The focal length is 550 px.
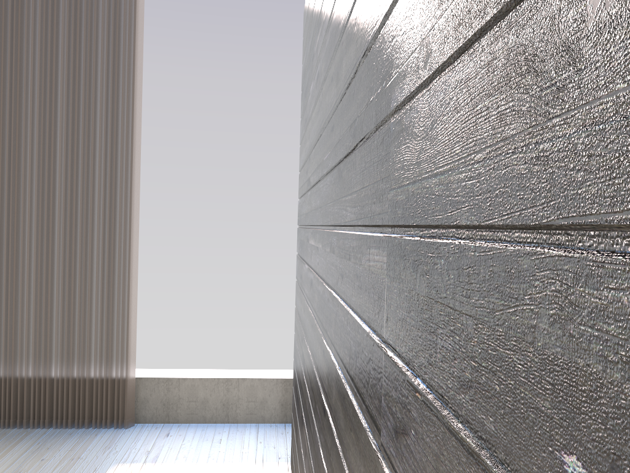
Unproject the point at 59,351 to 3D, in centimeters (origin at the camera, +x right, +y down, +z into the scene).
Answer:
(-138, 62, 295)

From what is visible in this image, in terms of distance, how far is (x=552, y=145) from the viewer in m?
0.25

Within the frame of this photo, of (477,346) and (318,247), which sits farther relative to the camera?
(318,247)

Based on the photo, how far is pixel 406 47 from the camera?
0.54m

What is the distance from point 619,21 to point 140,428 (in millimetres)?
3197

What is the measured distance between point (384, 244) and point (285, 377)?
2.66 metres

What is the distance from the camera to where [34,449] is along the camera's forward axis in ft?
8.83

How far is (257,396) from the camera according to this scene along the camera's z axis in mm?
3123

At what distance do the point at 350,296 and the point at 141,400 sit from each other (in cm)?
257

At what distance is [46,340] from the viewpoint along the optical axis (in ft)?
9.70

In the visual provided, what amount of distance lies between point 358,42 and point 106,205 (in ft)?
8.01

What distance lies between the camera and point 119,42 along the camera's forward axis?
2954 mm

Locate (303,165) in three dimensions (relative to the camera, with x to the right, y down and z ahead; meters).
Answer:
(-0.05, -0.30, 2.31)

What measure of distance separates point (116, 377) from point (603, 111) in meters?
3.12

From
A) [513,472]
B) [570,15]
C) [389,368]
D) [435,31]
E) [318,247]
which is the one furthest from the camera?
[318,247]

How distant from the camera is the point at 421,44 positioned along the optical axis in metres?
0.49

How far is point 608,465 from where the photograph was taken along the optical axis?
207 mm

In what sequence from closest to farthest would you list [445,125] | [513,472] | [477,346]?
[513,472], [477,346], [445,125]

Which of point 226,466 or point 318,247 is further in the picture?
point 226,466

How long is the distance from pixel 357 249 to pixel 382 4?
1.10ft

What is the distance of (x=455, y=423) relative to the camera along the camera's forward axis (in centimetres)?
38

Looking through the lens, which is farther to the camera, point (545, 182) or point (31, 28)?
point (31, 28)

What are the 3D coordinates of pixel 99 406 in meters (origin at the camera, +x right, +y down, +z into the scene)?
(-1.18, 0.92, 2.97)
